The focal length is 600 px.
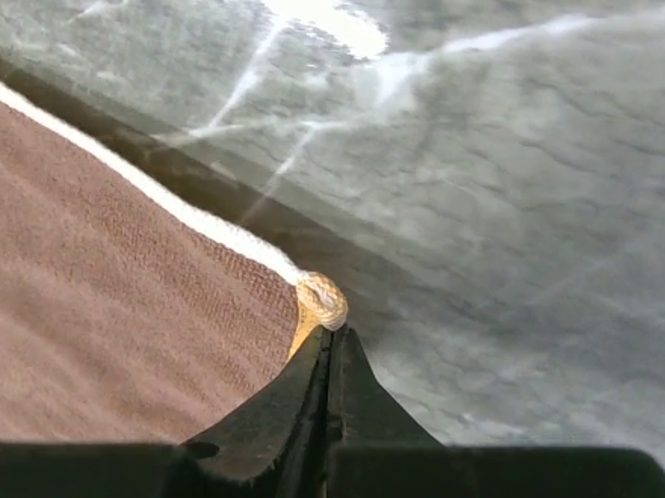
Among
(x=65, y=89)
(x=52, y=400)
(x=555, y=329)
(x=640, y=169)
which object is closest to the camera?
(x=640, y=169)

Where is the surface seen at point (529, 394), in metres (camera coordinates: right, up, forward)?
(0.053, -0.040, 0.157)

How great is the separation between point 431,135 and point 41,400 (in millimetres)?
220

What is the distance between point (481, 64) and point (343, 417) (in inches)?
2.89

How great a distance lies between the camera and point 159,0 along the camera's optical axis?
0.456 ft

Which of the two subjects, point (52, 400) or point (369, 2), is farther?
point (52, 400)

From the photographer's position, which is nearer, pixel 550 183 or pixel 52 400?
pixel 550 183

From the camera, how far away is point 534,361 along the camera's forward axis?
0.494ft

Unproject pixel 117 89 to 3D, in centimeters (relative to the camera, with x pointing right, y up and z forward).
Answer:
(-5.6, 4.2, 15.9)

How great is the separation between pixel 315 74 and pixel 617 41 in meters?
0.062

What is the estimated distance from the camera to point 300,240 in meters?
0.161

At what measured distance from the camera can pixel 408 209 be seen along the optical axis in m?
0.142

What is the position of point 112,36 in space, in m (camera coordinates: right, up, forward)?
(-0.054, 0.053, 0.150)

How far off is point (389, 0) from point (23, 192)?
0.448 ft

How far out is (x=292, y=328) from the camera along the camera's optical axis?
170mm

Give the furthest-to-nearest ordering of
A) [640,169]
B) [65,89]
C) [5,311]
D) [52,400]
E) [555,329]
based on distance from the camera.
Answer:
1. [52,400]
2. [5,311]
3. [65,89]
4. [555,329]
5. [640,169]

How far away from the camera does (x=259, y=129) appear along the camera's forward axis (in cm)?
14.7

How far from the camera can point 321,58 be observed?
0.427ft

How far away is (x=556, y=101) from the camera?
11.4cm

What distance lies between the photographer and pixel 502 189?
5.07 inches

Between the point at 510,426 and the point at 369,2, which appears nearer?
the point at 369,2

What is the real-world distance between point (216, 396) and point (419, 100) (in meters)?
0.128
